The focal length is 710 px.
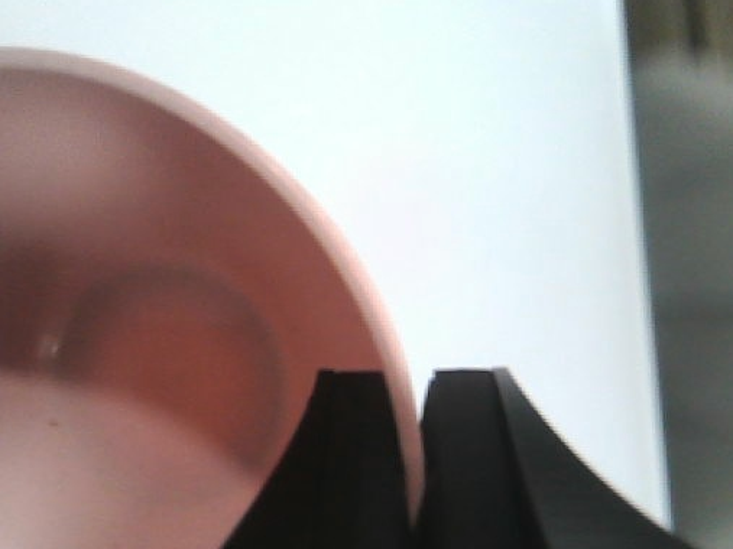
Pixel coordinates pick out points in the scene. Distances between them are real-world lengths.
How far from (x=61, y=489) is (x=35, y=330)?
1.50 inches

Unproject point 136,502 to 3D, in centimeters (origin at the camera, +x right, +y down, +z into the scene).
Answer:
(-5.5, 5.4, 17.7)

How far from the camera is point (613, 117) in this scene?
598 millimetres

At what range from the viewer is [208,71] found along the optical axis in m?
0.404

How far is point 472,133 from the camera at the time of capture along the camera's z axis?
505 millimetres

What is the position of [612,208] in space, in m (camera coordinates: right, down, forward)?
(0.202, -0.054, 0.576)

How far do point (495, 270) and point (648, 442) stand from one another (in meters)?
0.203

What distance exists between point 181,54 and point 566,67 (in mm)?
324

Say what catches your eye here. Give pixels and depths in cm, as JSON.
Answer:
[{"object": "tilted pink bowl", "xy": [132, 380], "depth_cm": 18.2}]

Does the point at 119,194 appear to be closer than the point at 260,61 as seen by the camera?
Yes

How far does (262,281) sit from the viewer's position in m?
0.172

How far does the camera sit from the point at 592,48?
1.960 feet

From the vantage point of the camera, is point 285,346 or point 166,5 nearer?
point 285,346

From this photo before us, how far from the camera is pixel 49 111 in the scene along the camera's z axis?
0.138 m

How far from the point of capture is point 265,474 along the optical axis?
17.2 centimetres

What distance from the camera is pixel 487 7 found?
53.4 centimetres

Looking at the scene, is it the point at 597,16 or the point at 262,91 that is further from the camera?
the point at 597,16

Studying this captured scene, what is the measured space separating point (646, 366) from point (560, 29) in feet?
0.939
